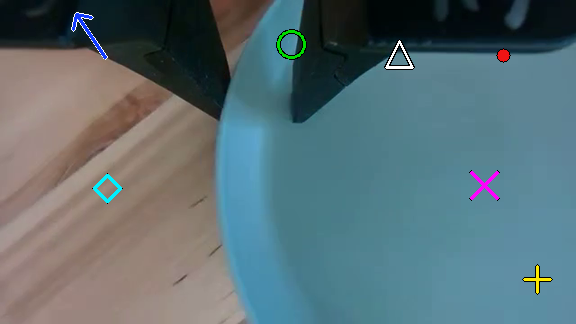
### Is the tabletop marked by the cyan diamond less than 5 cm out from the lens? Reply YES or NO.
NO

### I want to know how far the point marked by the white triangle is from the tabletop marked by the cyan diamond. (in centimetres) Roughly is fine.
13 cm

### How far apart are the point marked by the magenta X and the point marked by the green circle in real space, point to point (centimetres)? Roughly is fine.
8 cm

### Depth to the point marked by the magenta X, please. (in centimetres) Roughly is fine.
9 cm

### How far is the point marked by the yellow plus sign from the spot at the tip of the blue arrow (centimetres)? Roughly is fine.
12 cm

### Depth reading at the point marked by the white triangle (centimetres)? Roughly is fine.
11 cm

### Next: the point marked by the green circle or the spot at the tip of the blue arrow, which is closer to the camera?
the spot at the tip of the blue arrow

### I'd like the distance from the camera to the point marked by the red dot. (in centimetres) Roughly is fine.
10 cm

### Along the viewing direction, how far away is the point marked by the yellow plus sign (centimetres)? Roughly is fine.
8 cm

